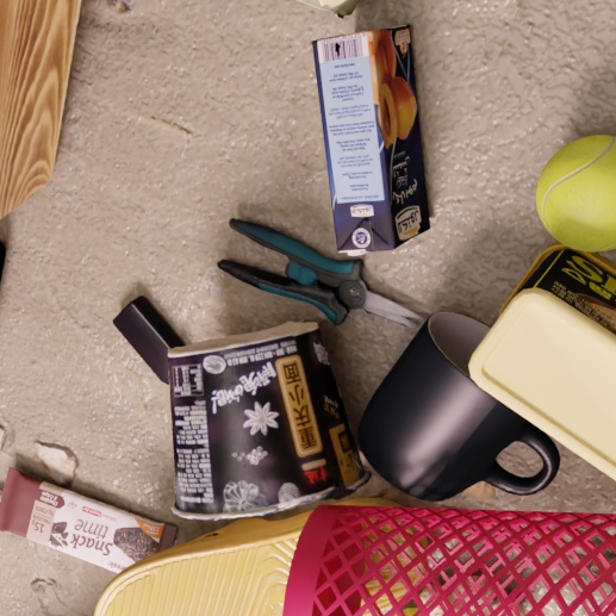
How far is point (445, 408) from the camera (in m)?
0.648
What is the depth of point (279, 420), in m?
0.682
